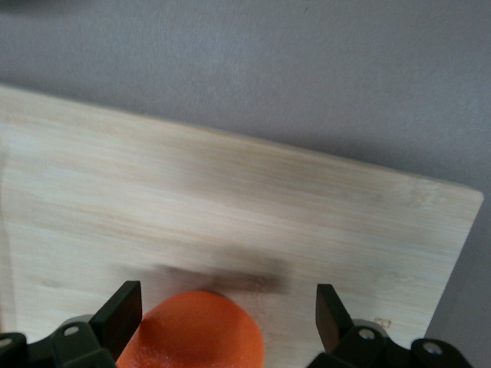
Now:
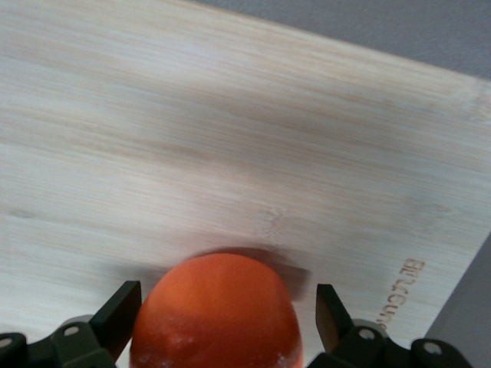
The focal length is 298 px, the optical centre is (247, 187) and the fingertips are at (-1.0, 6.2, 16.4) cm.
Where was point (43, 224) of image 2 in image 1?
[68, 292]
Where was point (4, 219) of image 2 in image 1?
[36, 288]
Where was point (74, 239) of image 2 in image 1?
[93, 305]
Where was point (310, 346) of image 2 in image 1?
out of view
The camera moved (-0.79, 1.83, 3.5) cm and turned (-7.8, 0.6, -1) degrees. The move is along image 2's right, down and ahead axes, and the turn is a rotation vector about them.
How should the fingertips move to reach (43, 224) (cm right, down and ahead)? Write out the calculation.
Match in image 1: (68, 292)
Lens distortion: small
With the camera's turn undone = (68, 292) rotated by (7.8, -0.6, 1) degrees = (69, 246)
Shift in x = 69 - 43 = 26 px
Pixels from centre = 69 - 247 = -178 px
Depth = (focal length * move right - pixels from centre * move ahead) / shift = (298 * (-0.79) - (-178) * 3.5) / 26 = (-235.42 - (-623)) / 26 = 387.58 / 26 = 14.9 cm
Right of the camera = (x - centre x) * depth / focal length = (43 - 247) * 14.9 / 298 = -10.2 cm
Down from the camera = (y - centre y) * depth / focal length = (224 - 187) * 14.9 / 298 = 1.9 cm
Offset = (right, down, depth) - fingertips = (-10.2, 1.9, 14.9) - (-1.0, 6.2, 16.4) = (-9.2, -4.3, -1.5) cm
Between the fingers? no
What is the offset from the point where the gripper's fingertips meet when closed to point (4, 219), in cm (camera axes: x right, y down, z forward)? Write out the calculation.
Match in image 1: (36, 288)
Lens distortion: small
With the camera's turn undone = (36, 288) rotated by (7.8, -0.6, 1) degrees = (37, 242)
Shift in x = 37 - 4 = 33 px
Pixels from centre = 37 - 247 = -210 px
Depth = (focal length * move right - pixels from centre * move ahead) / shift = (298 * (-0.79) - (-210) * 3.5) / 33 = (-235.42 - (-735)) / 33 = 499.58 / 33 = 15.1 cm
Right of the camera: about -12.5 cm
Down from the camera: about 1.7 cm
Offset = (right, down, depth) - fingertips = (-12.5, 1.7, 15.1) - (-1.0, 6.2, 16.4) = (-11.5, -4.5, -1.3) cm
Between the fingers? no
